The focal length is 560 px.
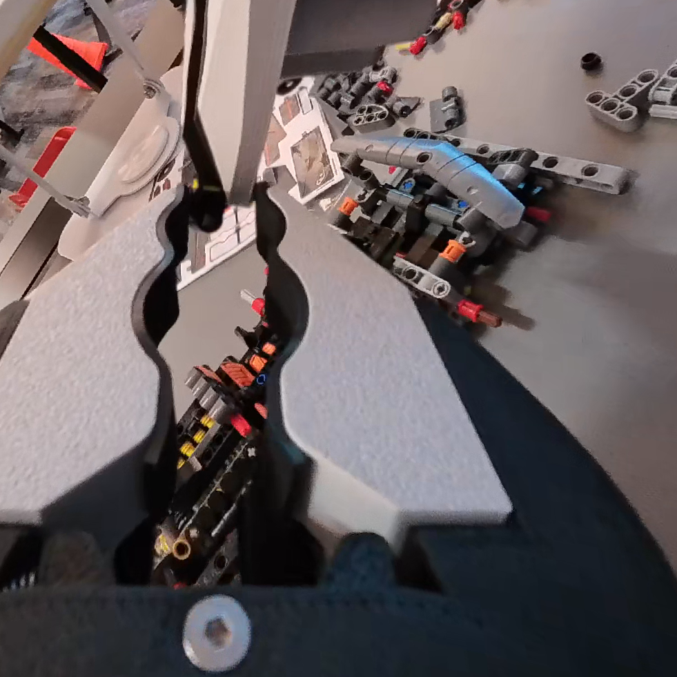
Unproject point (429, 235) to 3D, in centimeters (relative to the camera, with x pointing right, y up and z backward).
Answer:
(3.8, 4.8, -25.6)

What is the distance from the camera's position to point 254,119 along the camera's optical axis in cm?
12.4

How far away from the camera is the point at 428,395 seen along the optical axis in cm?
8.3

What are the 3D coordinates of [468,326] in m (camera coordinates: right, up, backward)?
(0.049, 0.008, -0.244)

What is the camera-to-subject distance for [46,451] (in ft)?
0.217

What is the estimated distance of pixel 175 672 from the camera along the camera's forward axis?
50 mm

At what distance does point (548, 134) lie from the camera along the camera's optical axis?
259mm

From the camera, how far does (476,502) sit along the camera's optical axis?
0.072m

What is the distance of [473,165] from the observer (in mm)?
230

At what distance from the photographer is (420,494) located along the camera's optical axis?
7.2 cm

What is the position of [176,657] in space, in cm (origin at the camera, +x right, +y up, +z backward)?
(-1.5, -2.7, -5.1)

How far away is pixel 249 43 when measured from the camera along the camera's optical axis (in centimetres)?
11.4
